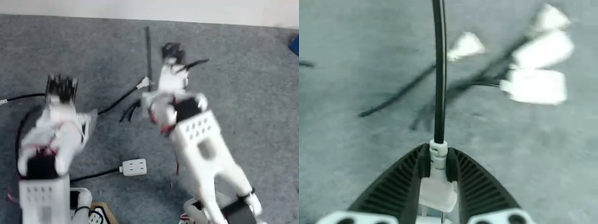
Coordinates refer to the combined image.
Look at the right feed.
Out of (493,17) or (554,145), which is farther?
(493,17)

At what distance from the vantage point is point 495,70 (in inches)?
9.43

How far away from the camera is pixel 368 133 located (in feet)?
0.858

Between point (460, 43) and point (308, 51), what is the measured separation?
21.5 cm

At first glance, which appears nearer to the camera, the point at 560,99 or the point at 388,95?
the point at 560,99

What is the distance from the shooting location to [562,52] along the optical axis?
0.207 metres

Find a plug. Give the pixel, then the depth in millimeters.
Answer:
(437, 191), 131 millimeters

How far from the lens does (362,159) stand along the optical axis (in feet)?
0.852

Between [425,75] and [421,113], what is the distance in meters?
0.046

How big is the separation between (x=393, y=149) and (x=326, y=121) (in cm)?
10.1

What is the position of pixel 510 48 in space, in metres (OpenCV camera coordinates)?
(0.064, -0.073, 0.239)

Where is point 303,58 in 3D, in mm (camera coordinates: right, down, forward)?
(-206, -74, 289)

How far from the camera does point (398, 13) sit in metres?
0.268

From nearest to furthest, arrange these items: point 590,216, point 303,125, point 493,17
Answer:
point 590,216 < point 493,17 < point 303,125

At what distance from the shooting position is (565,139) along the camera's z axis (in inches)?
8.58

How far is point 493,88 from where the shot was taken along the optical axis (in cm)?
23.8

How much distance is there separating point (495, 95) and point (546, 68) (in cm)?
6.2

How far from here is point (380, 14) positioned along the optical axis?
27.2cm
